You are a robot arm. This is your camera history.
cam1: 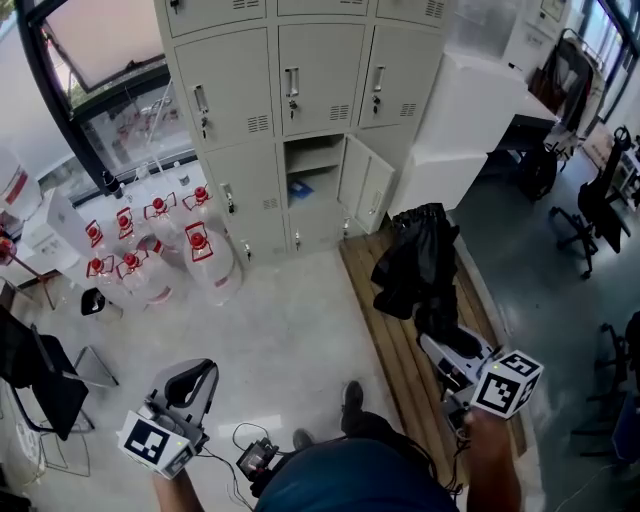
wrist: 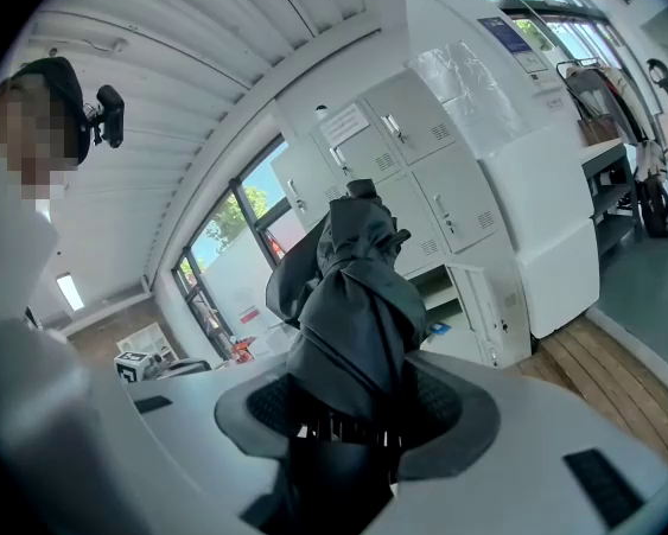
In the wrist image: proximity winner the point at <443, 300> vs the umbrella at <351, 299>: the umbrella at <351, 299>
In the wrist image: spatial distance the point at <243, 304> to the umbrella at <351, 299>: 73.4 inches
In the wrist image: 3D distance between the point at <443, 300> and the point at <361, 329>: 40.0 inches
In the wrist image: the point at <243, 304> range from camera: 66.5 inches
